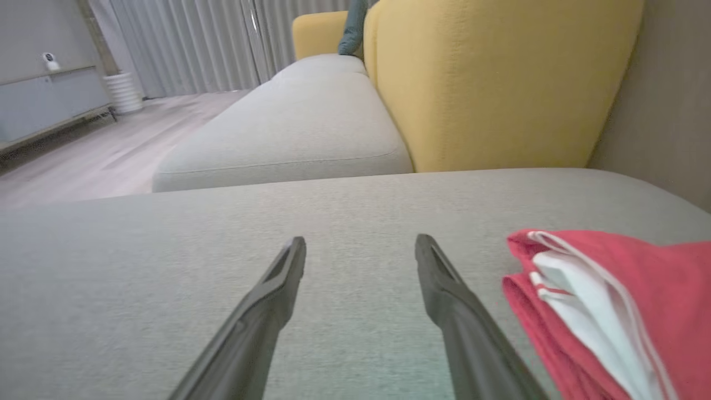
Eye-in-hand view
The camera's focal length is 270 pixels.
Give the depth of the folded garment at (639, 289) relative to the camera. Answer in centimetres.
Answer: ~14.6 centimetres
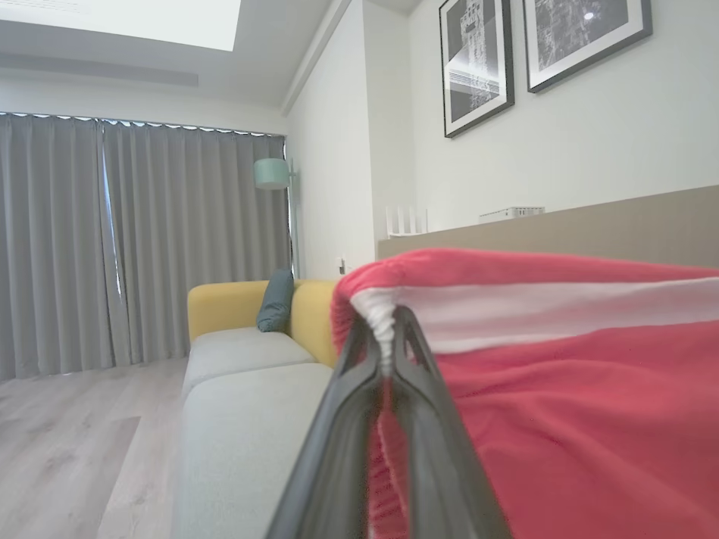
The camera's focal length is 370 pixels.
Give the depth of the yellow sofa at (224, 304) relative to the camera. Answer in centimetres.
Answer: ~261.5 centimetres
